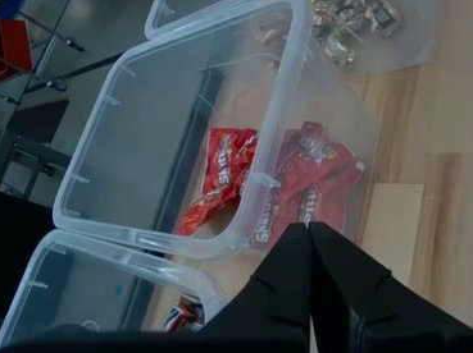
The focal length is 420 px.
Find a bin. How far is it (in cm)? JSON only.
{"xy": [190, 95], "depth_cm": 50.4}
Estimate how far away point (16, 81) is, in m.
3.983
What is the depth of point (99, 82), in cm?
314.3
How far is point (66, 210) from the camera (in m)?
0.373
